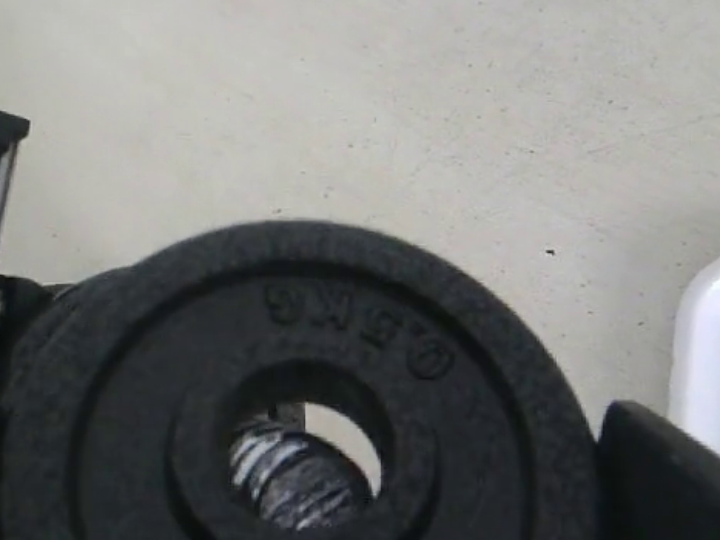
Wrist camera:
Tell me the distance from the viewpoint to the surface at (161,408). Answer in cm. From the viewpoint of this photo, the surface at (161,408) is 10.2 centimeters away.
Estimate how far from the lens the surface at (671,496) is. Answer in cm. The depth of the surface at (671,496) is 10.1 centimeters.
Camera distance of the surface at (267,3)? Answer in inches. The z-distance from the camera to the surface at (267,3) is 16.5 inches.
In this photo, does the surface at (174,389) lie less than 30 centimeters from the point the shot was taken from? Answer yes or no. Yes
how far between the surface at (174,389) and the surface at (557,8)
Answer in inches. The real-world distance between the surface at (174,389) and the surface at (557,8) is approximately 11.7 inches.
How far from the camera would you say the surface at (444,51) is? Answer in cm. The surface at (444,51) sits 36.4 centimeters from the camera.
